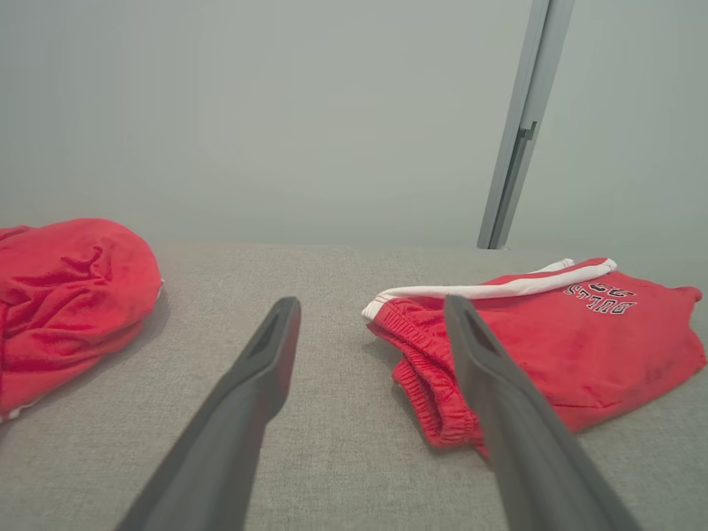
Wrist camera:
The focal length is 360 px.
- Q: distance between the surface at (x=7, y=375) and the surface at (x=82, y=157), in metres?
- 0.562 metres
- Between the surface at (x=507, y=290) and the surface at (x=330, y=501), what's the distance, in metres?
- 0.207 metres
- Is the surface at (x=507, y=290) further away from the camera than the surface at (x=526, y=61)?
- no
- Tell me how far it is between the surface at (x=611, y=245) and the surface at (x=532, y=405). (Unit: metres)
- 0.915 metres
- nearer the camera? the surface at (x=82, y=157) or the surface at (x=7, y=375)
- the surface at (x=7, y=375)
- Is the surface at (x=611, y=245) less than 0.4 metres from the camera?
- no
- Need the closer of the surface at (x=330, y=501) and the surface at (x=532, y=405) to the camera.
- the surface at (x=532, y=405)
